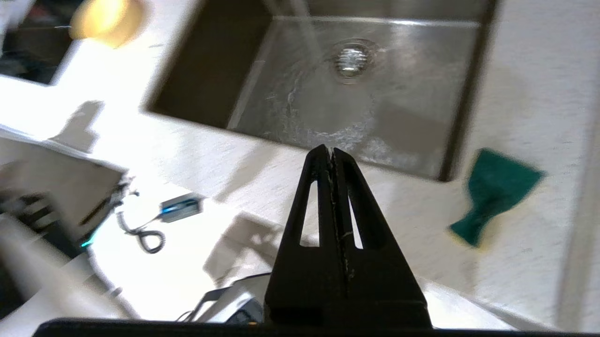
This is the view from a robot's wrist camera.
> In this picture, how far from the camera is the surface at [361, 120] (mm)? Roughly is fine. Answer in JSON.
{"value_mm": 617}
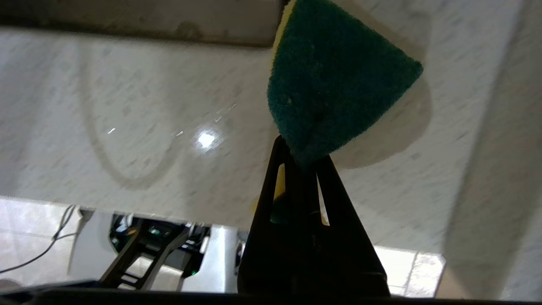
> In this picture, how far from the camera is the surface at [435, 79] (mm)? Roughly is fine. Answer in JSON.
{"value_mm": 134}
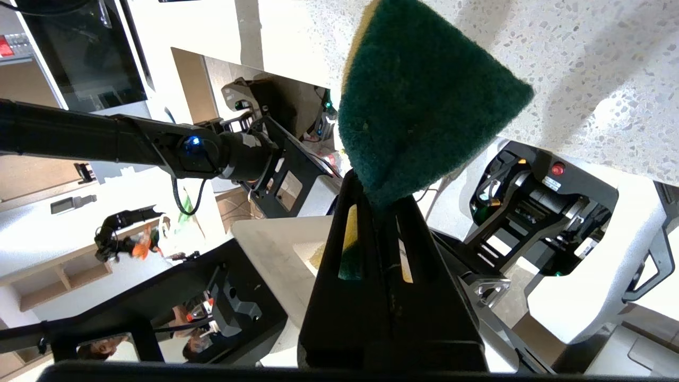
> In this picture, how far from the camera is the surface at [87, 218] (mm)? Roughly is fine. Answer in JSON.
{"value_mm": 3094}
